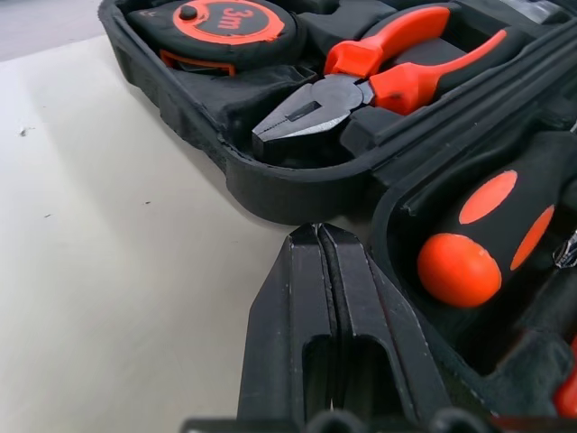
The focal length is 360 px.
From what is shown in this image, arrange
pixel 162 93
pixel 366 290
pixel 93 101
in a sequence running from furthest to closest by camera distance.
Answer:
pixel 93 101
pixel 162 93
pixel 366 290

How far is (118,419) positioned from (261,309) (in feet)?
0.143

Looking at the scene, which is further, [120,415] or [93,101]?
[93,101]

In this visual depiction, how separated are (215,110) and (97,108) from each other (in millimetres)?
62

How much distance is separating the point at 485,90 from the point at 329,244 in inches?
3.57

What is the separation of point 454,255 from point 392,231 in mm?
17

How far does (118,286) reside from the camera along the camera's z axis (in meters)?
0.096

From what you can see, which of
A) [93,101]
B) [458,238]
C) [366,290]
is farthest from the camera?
[93,101]

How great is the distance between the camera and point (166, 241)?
10.6 centimetres

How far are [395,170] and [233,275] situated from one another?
0.055 metres

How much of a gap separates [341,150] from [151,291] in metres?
0.072

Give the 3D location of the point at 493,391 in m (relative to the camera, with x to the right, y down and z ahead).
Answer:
(0.041, 0.035, 0.071)

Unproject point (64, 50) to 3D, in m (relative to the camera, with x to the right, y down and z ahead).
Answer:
(-0.105, -0.079, 0.165)

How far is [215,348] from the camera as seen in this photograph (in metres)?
0.087

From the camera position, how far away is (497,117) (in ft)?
0.393

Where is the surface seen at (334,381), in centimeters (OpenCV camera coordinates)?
(0.8, 2.9, 6.2)

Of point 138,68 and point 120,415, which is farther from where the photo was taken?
point 138,68

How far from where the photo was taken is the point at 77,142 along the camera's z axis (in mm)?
127

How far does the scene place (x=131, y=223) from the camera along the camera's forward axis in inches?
4.29

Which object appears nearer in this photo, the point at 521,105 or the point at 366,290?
the point at 366,290

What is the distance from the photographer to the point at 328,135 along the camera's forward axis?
0.113m

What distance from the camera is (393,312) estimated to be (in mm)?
64

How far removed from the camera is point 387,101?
123 mm
